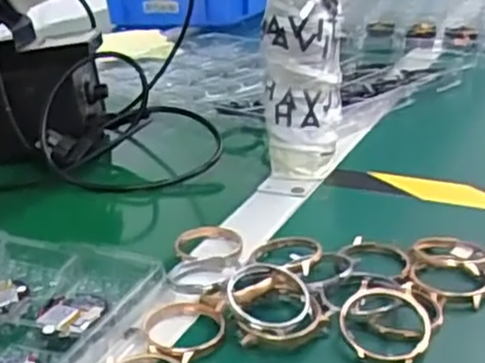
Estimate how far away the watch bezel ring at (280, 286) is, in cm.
37.9
